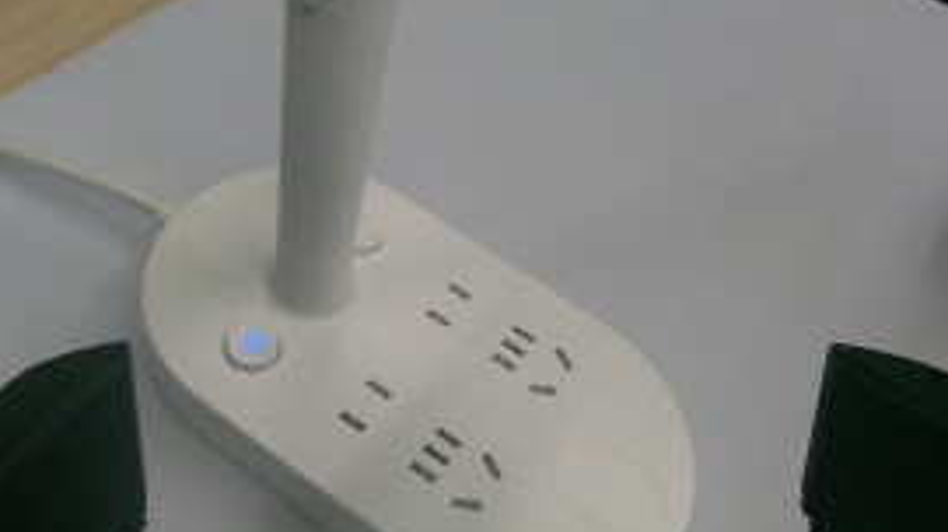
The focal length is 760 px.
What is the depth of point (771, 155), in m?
0.345
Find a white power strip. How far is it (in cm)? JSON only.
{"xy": [449, 418], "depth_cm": 21.6}
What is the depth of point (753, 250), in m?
0.312
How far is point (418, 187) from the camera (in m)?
0.300
